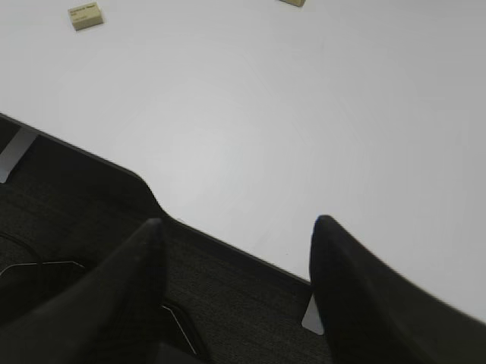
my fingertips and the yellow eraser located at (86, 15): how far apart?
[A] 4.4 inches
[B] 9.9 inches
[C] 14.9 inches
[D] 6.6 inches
[C]
